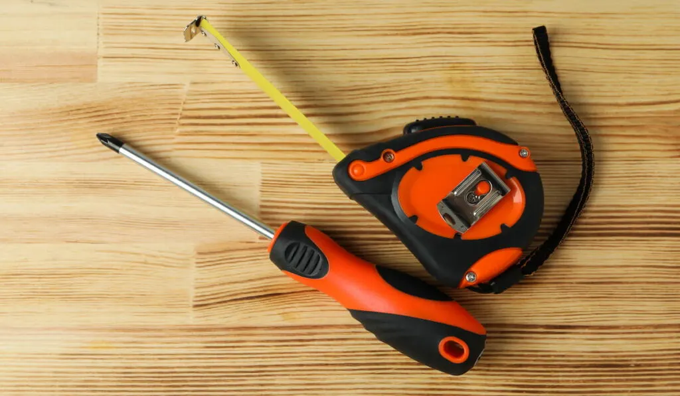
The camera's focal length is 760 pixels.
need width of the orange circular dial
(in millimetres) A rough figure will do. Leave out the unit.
36

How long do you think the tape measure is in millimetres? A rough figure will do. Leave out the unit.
185

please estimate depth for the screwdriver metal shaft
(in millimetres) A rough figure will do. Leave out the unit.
345

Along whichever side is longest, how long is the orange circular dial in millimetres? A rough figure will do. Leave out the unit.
55

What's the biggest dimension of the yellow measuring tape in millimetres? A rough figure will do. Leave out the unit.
91

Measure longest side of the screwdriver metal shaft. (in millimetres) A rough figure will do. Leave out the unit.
93

